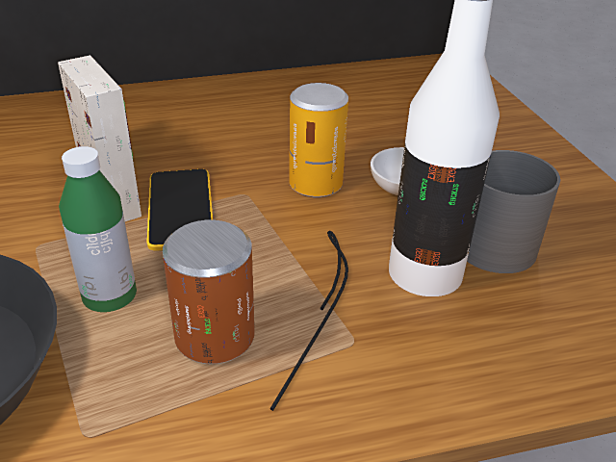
Camera-to-pixel (x=321, y=232) range?

739 millimeters

depth from camera for the mug at pixel (x=510, y=215)

648 millimeters

The bottle at pixel (x=95, y=233) vs pixel (x=399, y=152): is the first one nearer the camera?

yes

Tell me the distance from the camera to the can at pixel (x=210, y=290).

521 millimeters

Check if pixel (x=359, y=257) is closer to camera than pixel (x=221, y=245).

no

Between pixel (x=248, y=342) and pixel (x=320, y=279), which is nearer the lens?

pixel (x=248, y=342)

What is the distance between the camera and pixel (x=182, y=372)?

571 millimeters

